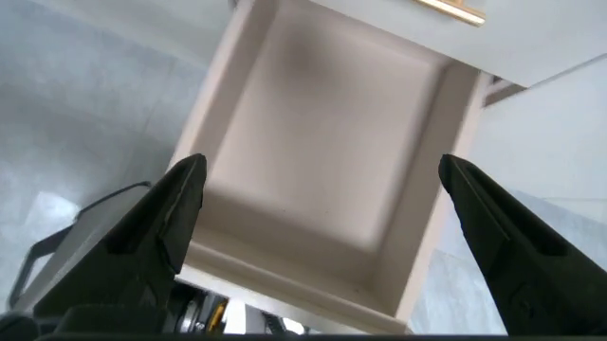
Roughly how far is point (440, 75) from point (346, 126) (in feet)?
0.58

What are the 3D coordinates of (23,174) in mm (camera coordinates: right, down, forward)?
(-759, 13, 835)

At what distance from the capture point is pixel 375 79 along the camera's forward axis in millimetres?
507

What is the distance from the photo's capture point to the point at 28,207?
2.737 ft

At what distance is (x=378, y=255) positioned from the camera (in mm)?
506

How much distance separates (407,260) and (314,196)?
0.17m

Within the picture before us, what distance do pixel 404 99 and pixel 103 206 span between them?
58.5cm

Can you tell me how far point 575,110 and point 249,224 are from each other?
1.491 feet

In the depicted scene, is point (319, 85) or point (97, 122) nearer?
point (319, 85)

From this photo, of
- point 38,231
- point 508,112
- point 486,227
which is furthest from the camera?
point 38,231

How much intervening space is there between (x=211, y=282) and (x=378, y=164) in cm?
31.5

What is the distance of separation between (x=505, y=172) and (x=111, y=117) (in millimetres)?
1030

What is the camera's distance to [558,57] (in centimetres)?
27.8

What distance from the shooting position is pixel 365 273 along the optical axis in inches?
19.74

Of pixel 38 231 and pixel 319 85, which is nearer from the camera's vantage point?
pixel 319 85

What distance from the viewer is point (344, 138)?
0.50 metres

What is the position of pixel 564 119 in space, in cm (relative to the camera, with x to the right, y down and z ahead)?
(33.6, -6.4, 39.1)

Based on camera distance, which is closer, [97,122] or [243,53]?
[243,53]

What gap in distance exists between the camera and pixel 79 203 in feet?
2.75

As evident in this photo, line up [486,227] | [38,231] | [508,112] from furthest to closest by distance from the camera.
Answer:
[38,231] > [508,112] > [486,227]

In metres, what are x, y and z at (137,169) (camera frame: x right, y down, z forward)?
(-0.455, -0.002, 0.850)

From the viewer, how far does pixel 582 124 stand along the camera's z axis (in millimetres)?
391

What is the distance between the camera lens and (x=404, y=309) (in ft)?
1.23
